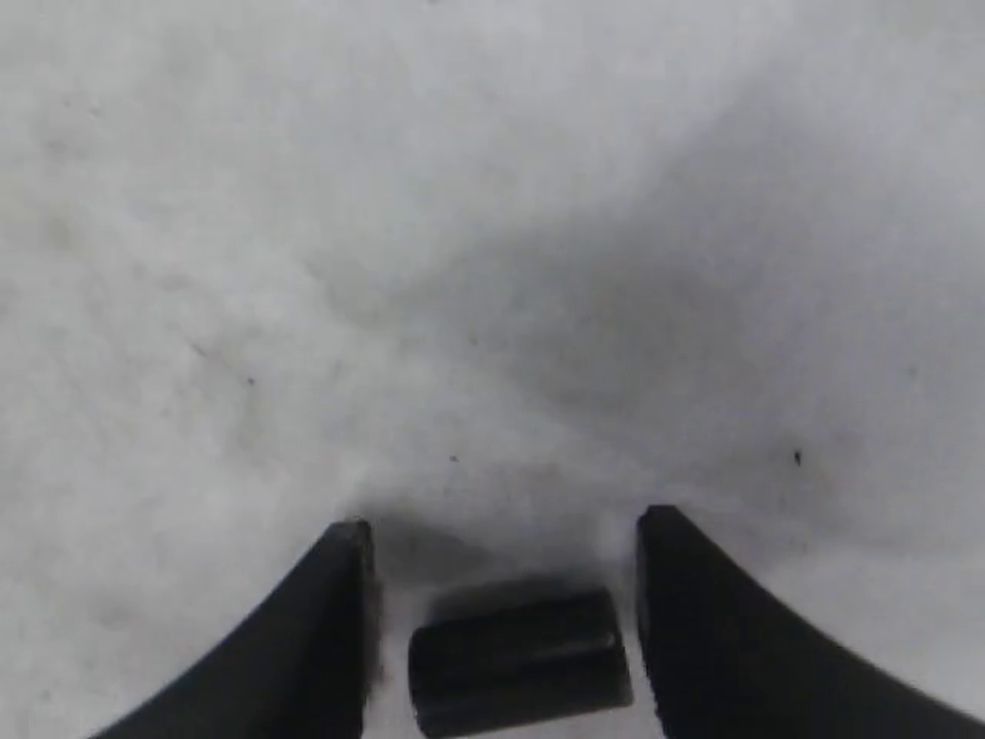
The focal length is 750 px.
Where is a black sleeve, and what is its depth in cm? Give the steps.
Position in the image: (519, 664)
Endpoints: (409, 680), (621, 640)
Span in the image = √((621 - 409)² + (680 - 640)²) = 216 px
Actual span ≈ 3.5 cm
Depth = focal length × actual span / span in the image = 750 × 3.5 / 216 = 12.2 cm
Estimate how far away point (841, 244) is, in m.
0.096
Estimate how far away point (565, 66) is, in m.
0.084
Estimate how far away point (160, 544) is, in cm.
11.9
